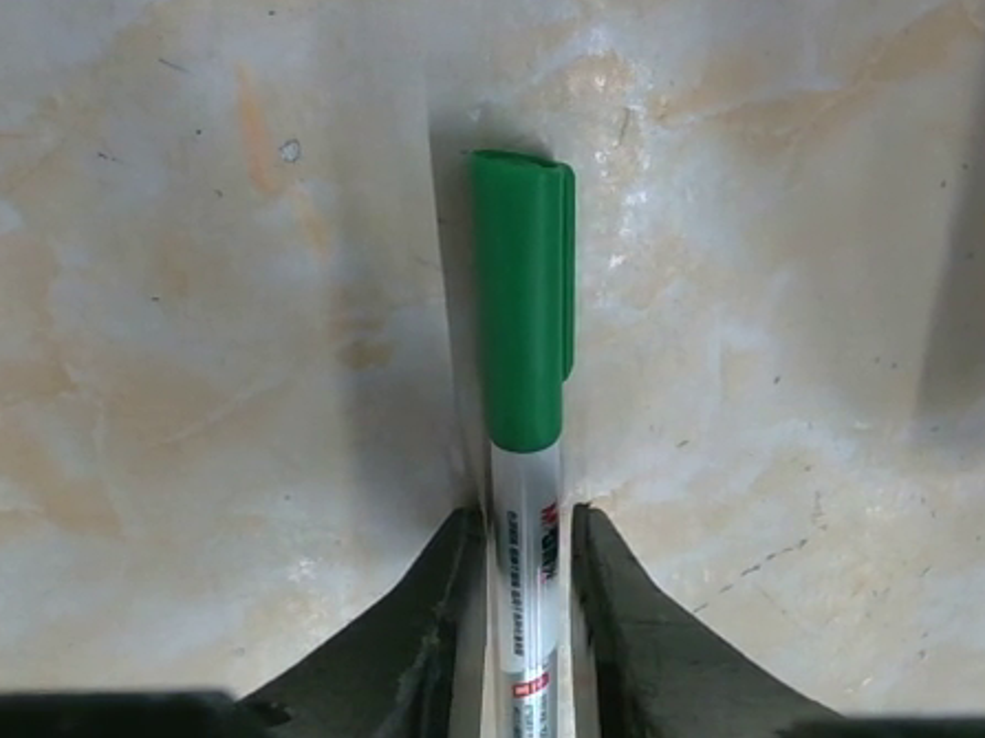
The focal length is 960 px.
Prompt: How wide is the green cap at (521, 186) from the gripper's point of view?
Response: 0.5 in

